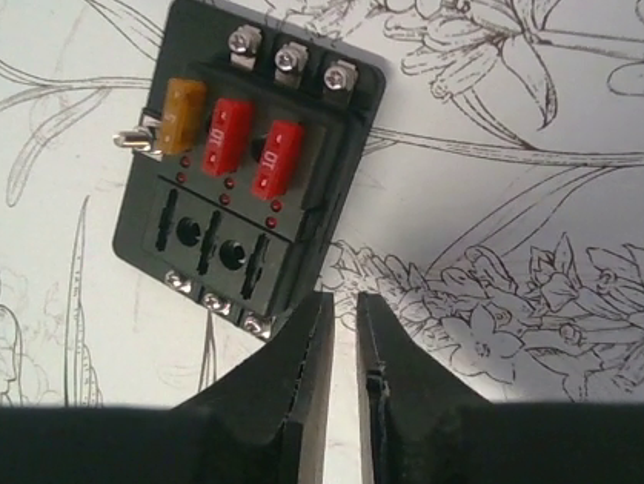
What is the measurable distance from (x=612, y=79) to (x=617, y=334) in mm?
61

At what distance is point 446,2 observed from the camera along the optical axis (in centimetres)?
14.8

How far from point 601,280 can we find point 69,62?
179mm

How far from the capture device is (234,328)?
19.2 centimetres

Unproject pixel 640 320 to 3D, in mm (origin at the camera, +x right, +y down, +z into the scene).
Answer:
(76, 19, 140)

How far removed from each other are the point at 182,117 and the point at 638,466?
0.139m

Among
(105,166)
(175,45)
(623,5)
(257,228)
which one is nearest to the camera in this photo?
(623,5)

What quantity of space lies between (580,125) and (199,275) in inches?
4.17

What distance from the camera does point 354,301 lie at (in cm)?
17.3

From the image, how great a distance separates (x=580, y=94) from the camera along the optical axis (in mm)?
138

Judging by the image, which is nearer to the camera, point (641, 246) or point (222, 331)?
point (641, 246)

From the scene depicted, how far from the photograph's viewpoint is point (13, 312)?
23.8 centimetres

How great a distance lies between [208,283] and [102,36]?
9.2cm

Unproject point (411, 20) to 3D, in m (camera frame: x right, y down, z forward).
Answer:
(0.023, -0.057, 0.152)

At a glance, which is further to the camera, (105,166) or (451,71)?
(105,166)

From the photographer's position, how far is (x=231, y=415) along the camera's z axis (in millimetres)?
76

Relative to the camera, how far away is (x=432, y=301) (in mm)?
162

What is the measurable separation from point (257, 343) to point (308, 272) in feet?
0.123

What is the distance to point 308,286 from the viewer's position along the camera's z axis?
0.168m

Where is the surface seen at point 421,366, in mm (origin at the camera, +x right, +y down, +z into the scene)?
(16, 20, 95)

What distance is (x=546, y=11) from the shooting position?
0.453ft

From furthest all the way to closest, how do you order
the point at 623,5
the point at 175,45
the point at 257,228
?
1. the point at 175,45
2. the point at 257,228
3. the point at 623,5

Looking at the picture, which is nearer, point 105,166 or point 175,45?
point 175,45
